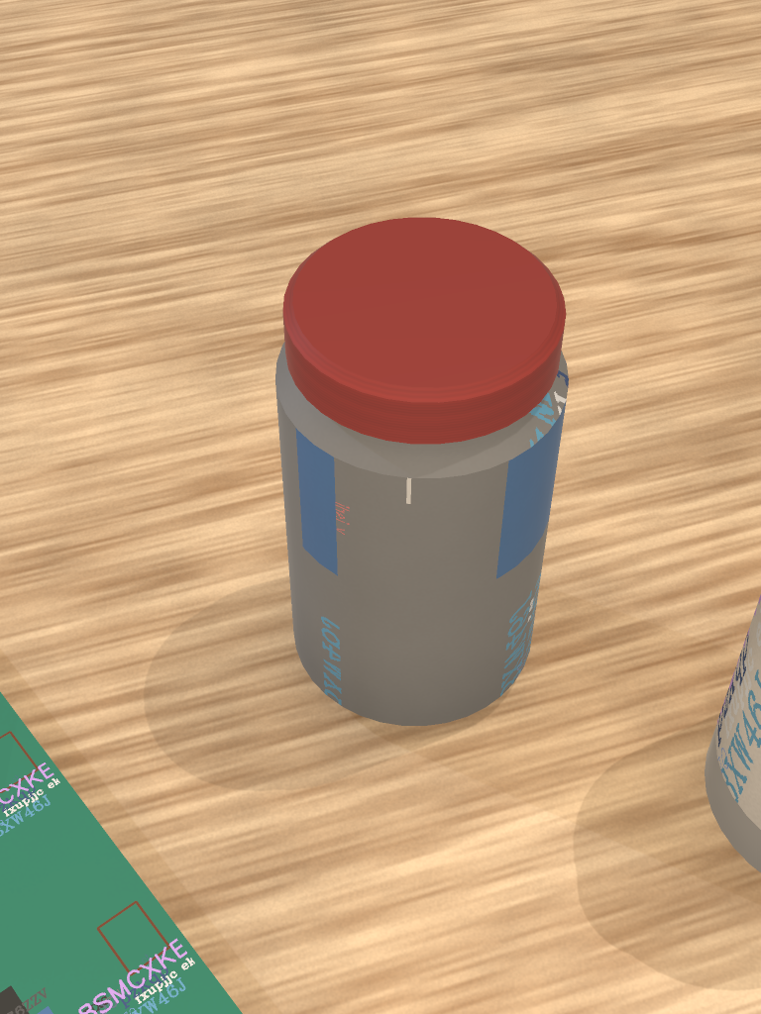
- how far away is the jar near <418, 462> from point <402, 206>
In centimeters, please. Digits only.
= 23.6
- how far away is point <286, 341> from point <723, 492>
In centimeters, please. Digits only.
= 17.0
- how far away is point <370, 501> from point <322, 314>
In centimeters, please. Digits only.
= 3.8
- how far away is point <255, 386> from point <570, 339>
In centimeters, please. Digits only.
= 10.1
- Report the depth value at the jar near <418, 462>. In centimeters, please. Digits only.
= 26.6
